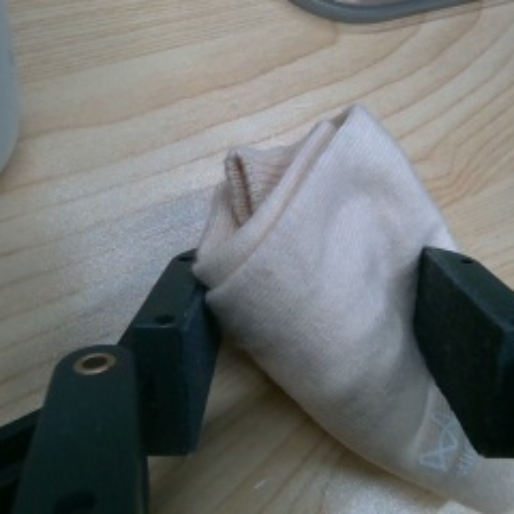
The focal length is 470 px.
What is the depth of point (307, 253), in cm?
8.0
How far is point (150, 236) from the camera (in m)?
0.113
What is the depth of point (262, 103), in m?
0.142
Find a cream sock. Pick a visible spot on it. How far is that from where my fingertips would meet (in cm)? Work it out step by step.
Where the fingertips would meet: pixel (316, 284), depth ≈ 11.2 cm
Cream sock: pixel (326, 219), depth ≈ 8.4 cm
Forward = object depth − fingertip depth = 8.4 − 11.2 = -2.8 cm
Right of the fingertips ≈ -0.1 cm
Down from the fingertips ≈ -1.3 cm
Total distance = √(forward² + right² + down²) = √((-2.8)² + (-0.1)² + (-1.3)²) = 3.1 cm
